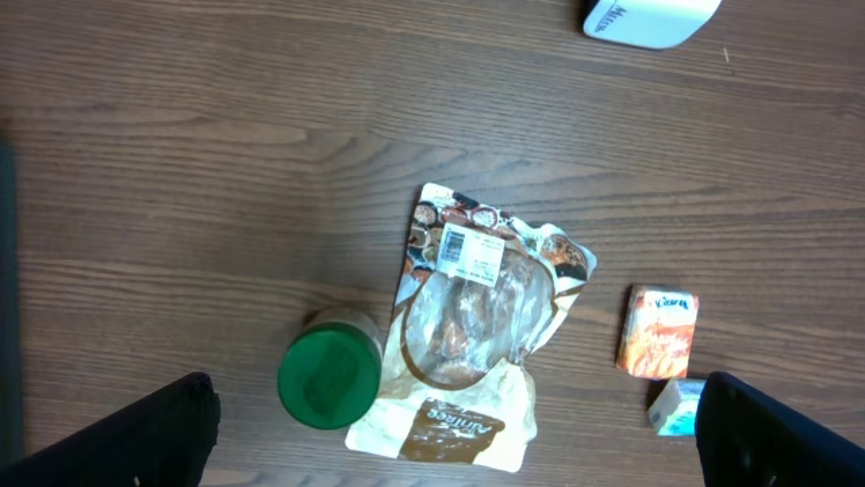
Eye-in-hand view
the barcode label at <473, 249> depth along approach from fingertips - 0.23 m
the barcode label at <473, 249> left-right relation to gripper - right
the white scanner camera distance - 0.34 m
Tool tip up/down in camera frame to the white scanner - up
